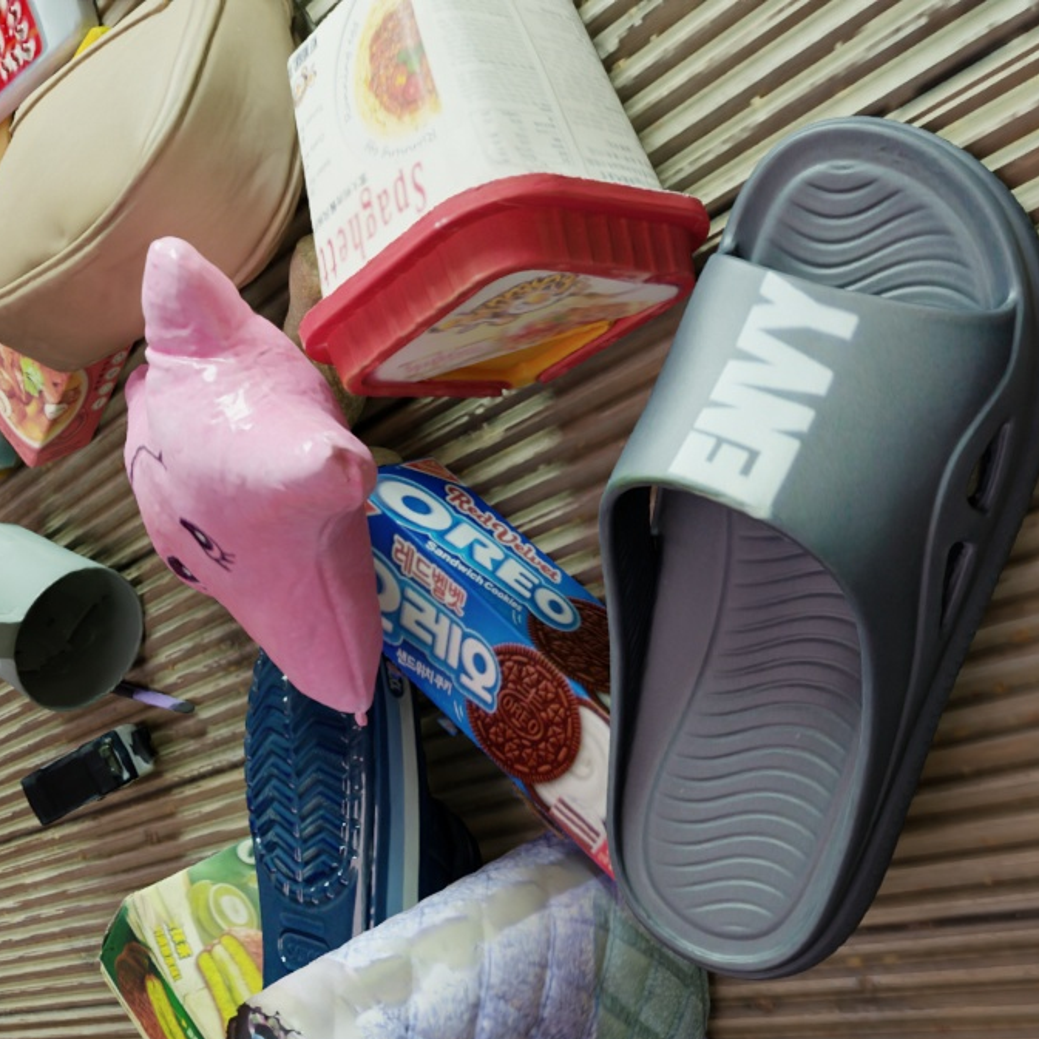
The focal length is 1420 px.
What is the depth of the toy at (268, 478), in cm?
51.9
